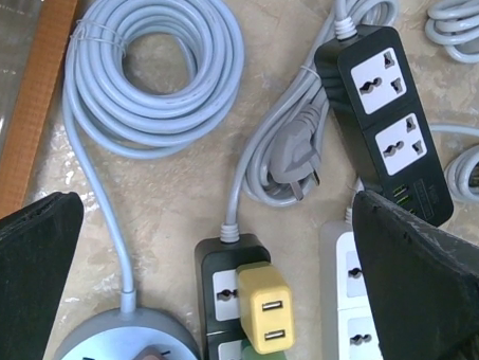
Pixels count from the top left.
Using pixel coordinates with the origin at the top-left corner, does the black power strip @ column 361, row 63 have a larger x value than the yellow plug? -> yes
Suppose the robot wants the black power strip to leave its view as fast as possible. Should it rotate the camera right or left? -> left
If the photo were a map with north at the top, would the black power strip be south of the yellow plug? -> no
